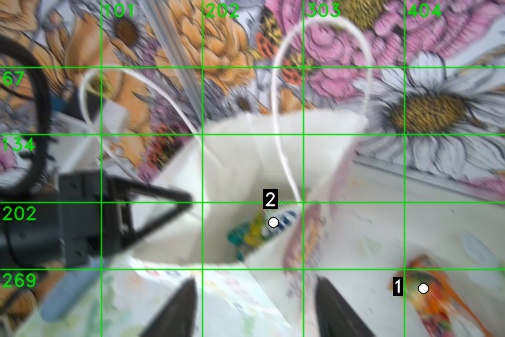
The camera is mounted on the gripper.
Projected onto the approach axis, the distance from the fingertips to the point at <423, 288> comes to 11 centimetres.
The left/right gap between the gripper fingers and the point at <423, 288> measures 22 centimetres to the right.
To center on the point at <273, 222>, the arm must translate right.
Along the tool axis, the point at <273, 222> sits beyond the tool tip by 17 centimetres.
